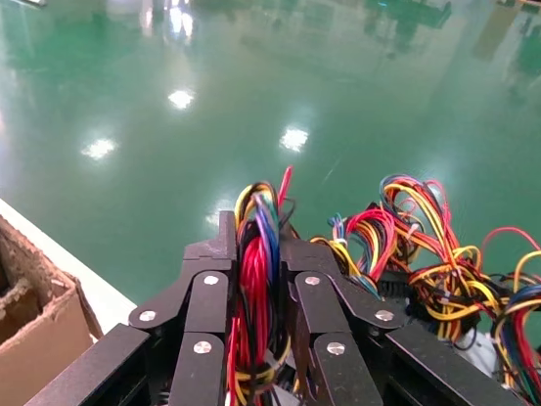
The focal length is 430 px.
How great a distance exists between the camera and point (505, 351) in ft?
0.96

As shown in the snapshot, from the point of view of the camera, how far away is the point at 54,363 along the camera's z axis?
0.38 meters

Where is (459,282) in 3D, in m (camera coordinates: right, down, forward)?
(0.137, 0.059, 0.326)

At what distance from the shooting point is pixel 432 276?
344 millimetres

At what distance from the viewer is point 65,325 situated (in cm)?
37.3

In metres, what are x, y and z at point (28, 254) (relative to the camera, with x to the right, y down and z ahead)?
(-0.239, 0.051, 0.397)

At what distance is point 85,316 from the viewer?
410 mm

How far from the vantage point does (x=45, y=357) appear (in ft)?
1.20

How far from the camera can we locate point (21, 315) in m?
0.40

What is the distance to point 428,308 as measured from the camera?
337 mm

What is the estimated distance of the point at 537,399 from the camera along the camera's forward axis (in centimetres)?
29.8
